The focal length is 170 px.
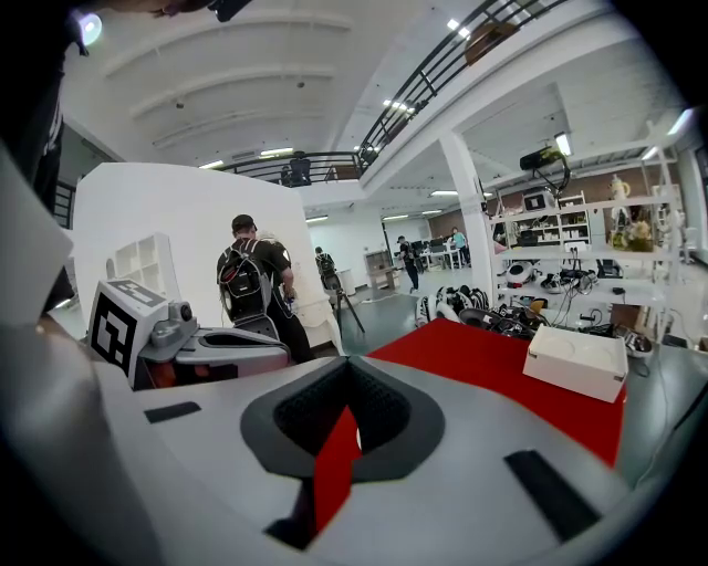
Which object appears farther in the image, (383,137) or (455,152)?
(383,137)

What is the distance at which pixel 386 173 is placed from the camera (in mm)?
2877

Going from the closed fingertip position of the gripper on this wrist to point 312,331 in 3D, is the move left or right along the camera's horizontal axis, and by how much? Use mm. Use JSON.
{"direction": "left", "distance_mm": 486}

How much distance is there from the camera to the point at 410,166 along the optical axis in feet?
8.109

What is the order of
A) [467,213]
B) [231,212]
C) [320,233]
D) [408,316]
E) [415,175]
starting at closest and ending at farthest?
[231,212] → [467,213] → [408,316] → [415,175] → [320,233]

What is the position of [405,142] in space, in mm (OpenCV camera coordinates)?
(831, -2111, 2110)

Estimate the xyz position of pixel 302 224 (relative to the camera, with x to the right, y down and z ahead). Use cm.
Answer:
(-62.9, -67.3, 203.0)

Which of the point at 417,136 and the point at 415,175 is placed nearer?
the point at 417,136

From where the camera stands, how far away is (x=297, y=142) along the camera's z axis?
16.808 feet

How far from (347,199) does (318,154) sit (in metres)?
1.411

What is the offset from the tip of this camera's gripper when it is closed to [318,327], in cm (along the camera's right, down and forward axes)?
(-42.1, 58.1, 192.8)

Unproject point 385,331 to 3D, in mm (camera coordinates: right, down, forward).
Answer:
(475, 758, 2275)

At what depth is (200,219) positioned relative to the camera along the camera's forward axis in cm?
131.1

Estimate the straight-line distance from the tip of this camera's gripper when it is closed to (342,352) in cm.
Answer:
179.2

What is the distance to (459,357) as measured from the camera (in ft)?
1.422

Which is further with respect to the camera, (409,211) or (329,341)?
(409,211)

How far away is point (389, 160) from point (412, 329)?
290.3 centimetres

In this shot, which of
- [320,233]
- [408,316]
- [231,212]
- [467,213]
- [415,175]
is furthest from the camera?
[320,233]

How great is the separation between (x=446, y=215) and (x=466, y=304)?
17.257 ft

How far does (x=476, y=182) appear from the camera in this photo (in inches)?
61.36

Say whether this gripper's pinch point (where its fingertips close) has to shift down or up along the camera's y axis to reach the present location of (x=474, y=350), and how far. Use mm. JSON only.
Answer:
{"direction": "down", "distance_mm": 179}

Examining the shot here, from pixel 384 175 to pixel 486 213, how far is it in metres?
2.092

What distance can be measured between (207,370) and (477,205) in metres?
2.365

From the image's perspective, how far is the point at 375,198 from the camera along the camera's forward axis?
162.20 inches

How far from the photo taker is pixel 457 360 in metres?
0.423

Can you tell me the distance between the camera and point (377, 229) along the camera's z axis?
5031 mm

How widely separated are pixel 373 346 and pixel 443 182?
15.574 feet
